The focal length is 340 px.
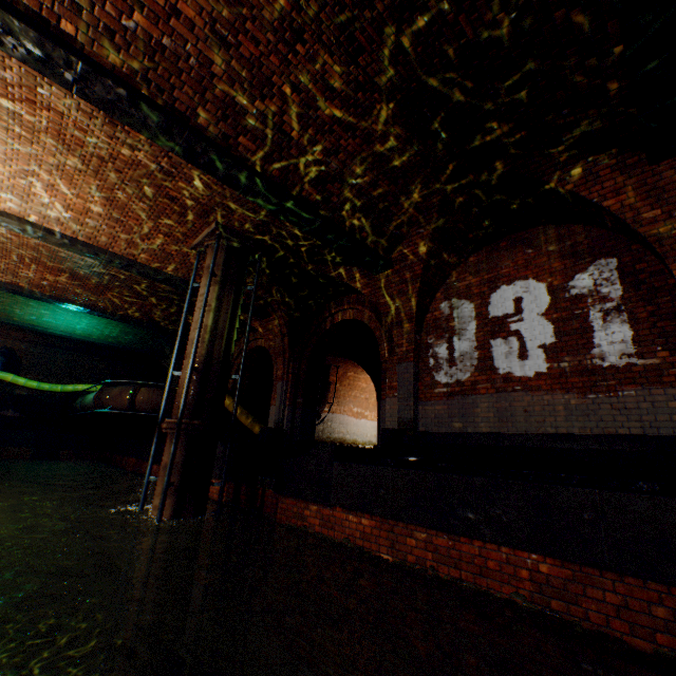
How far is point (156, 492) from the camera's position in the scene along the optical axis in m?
6.30

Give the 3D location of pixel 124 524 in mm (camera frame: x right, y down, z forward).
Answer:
(-8133, 7088, 12852)

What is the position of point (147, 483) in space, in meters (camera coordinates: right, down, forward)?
(-3.76, 2.87, 6.67)

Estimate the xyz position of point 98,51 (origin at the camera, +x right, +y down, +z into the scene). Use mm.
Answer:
(-2834, -3397, 4004)

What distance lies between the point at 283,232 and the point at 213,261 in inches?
64.5

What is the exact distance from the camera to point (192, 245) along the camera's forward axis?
8258 millimetres

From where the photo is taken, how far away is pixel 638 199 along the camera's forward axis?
5016 mm

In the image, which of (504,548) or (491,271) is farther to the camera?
(491,271)

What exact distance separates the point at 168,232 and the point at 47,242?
2.80m

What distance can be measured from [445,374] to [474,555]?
12.8 feet

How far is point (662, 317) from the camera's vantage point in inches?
200

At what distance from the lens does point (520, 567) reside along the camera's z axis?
365 cm

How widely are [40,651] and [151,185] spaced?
38.0 ft

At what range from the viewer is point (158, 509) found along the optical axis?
583 cm

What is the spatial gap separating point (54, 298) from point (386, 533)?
12.8 metres

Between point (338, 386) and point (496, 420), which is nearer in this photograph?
point (496, 420)

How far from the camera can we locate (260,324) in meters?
12.0

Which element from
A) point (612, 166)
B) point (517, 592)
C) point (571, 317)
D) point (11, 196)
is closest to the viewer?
point (517, 592)

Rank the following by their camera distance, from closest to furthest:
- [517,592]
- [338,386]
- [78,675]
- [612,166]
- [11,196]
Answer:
1. [517,592]
2. [612,166]
3. [11,196]
4. [78,675]
5. [338,386]

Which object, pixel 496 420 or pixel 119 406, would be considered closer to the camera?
pixel 496 420

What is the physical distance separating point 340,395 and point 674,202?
16.5 meters

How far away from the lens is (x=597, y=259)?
232 inches

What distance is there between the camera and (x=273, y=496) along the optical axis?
286 inches
